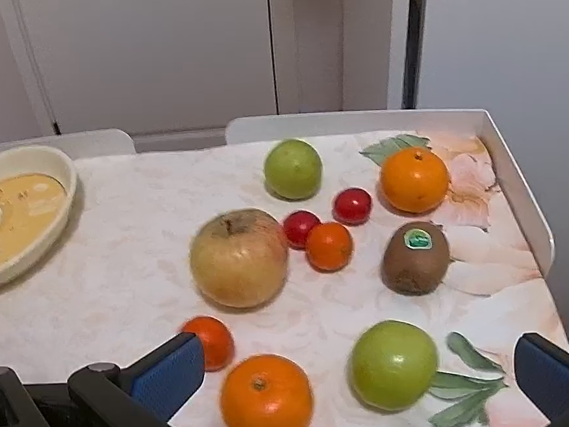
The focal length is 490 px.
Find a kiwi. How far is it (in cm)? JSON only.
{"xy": [416, 258], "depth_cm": 34.8}
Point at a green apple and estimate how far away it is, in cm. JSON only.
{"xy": [394, 358], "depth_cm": 27.7}
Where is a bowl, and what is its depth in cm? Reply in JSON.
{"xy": [19, 220], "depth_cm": 40.8}
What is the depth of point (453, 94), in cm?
56.1
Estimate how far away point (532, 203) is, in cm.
38.6
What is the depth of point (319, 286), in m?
0.371
